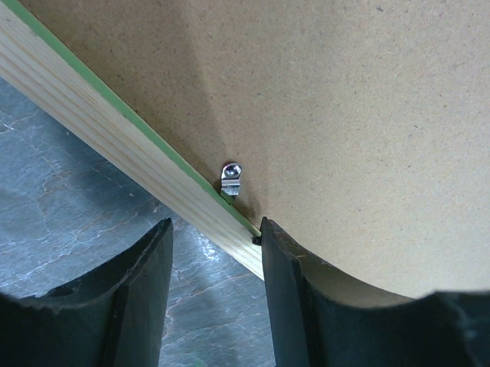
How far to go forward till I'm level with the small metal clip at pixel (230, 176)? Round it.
1 centimetre
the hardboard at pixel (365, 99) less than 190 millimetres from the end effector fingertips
yes
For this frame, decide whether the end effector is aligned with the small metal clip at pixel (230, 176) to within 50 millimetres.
yes
